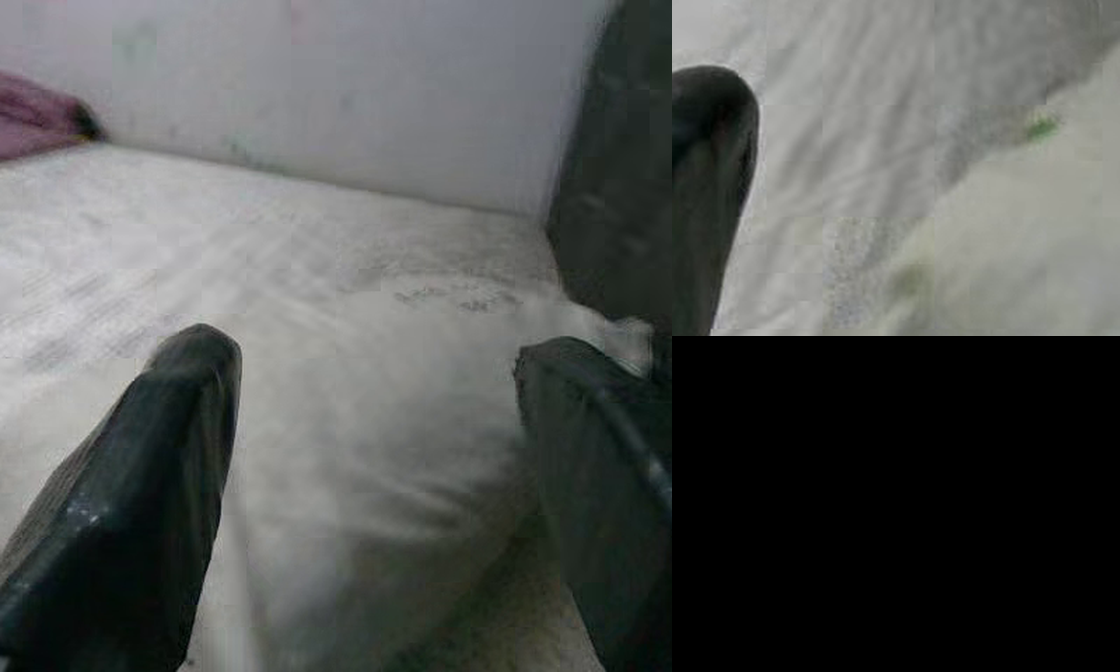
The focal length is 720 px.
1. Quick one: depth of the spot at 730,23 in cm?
90.8 cm.
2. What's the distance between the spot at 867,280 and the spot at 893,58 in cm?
35.4 cm.
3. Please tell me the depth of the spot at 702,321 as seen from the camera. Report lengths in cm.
9.0 cm.
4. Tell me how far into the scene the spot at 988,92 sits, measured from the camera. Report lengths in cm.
77.2 cm.
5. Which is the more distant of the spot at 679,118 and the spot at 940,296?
The spot at 940,296.
